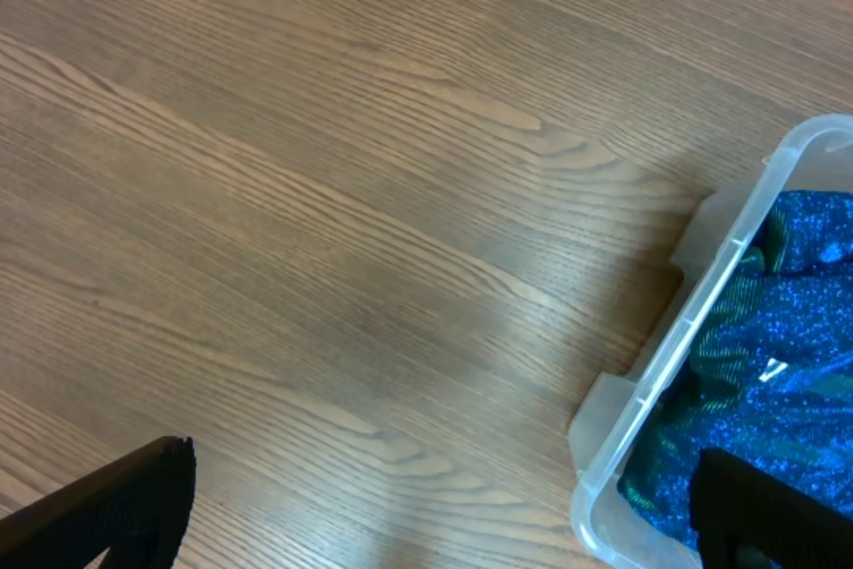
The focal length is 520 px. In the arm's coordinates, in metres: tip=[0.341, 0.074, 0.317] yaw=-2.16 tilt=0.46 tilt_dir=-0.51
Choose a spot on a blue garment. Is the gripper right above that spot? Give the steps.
Blue garment: at (807, 388)
Where the gripper would land: (454, 327)
Gap right in the picture ≈ 0.201 m
Gap up in the picture ≈ -0.021 m
Picture right, in the arm's axes = (cos(yaw), sin(yaw)) = (cos(-2.16), sin(-2.16)) = (-0.556, -0.831)
Picture up, in the arm's axes = (-sin(yaw), cos(yaw)) = (0.831, -0.556)
Move = gap right × picture right + gap up × picture up = 0.201 × (-0.556, -0.831) + (-0.021) × (0.831, -0.556) = (-0.129, -0.155) m
Target = tip + move = (0.341, 0.074) + (-0.129, -0.155) = (0.212, -0.081) m
Length of the move = √((-0.129)² + (-0.155)²) = 0.202 m
Lined up (within 0.02 m)? 0.202 ≥ 0.02, so no
